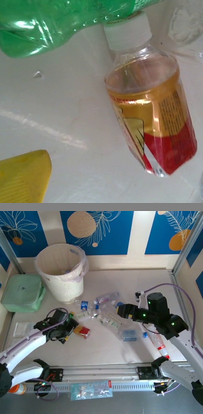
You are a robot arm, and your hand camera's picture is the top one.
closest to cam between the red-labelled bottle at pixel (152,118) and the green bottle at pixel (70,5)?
green bottle
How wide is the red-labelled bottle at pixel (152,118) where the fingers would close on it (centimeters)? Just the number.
5.4
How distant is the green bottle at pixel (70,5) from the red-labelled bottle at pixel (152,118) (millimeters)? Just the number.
84
